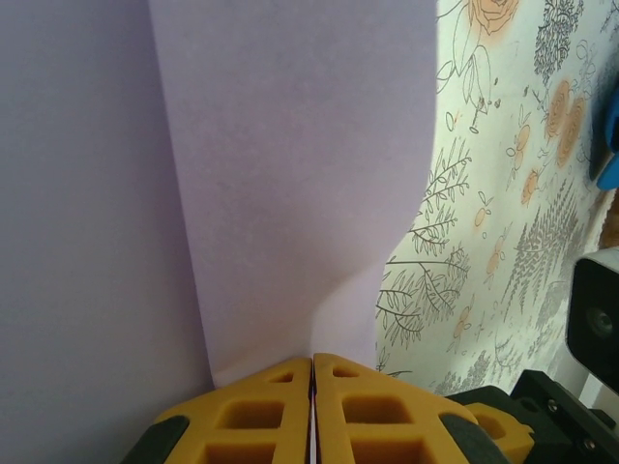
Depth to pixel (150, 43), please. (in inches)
2.0 inches
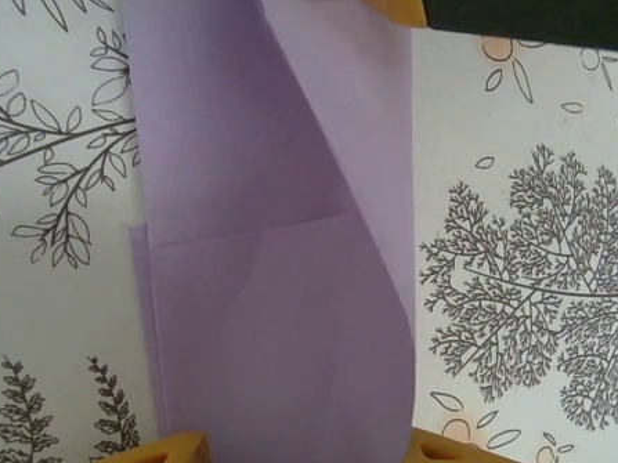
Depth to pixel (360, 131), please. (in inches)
4.1 inches
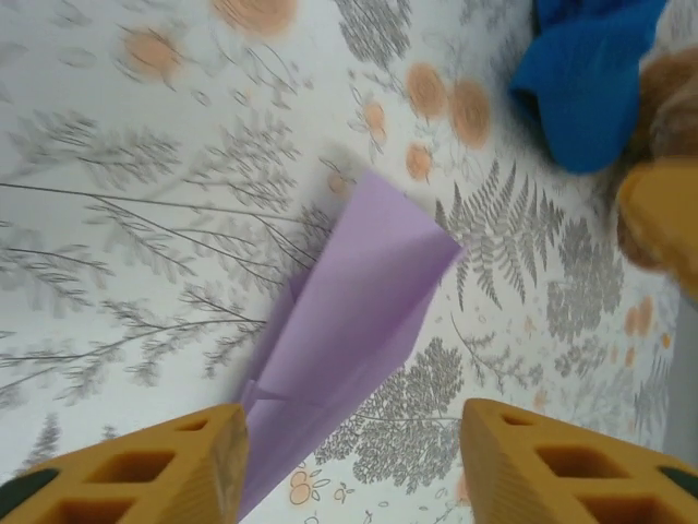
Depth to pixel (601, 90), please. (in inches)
10.9 inches
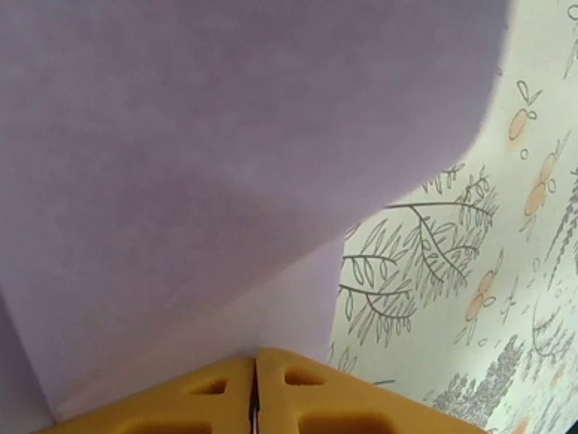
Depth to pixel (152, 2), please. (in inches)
2.3 inches
